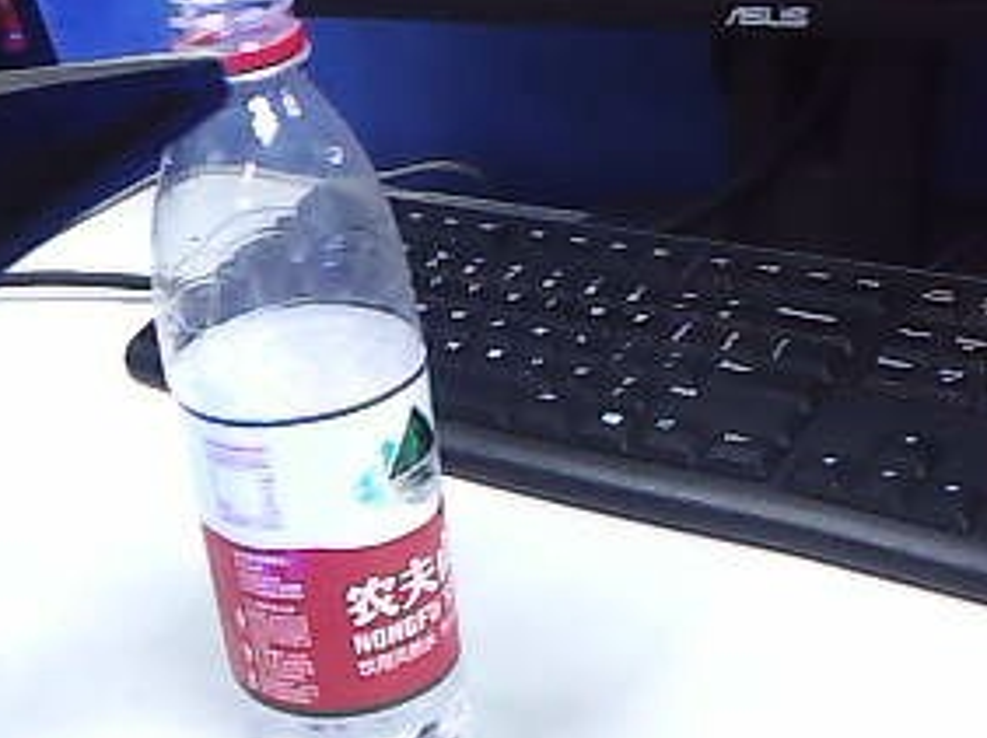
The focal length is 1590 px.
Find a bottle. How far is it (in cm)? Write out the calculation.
Location: (281, 274)
Opposite edges: (180, 411), (426, 359)
Size in pixels = sqrt((426 - 180)^2 + (411 - 359)^2) = 251 px
True size: about 6.0 cm
Depth = focal length * true size / size in pixels = 1590 * 6.0 / 251 = 38.0 cm
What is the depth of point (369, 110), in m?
0.87
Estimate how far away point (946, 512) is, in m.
0.49
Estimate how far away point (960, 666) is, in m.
0.45
